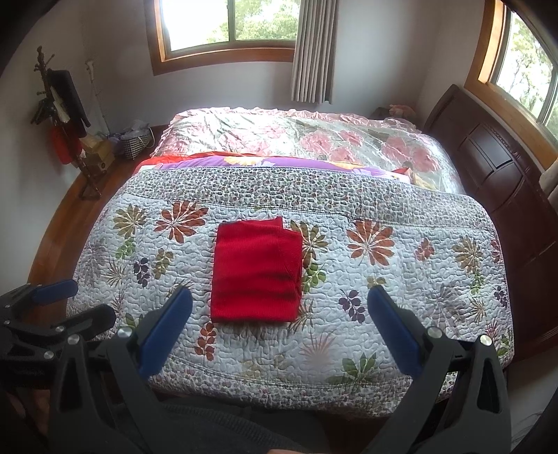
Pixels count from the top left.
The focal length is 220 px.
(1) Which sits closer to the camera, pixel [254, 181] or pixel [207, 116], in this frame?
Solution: pixel [254, 181]
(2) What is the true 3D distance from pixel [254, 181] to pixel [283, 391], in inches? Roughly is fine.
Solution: approx. 24 inches
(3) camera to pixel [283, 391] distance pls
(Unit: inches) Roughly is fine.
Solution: approx. 16 inches
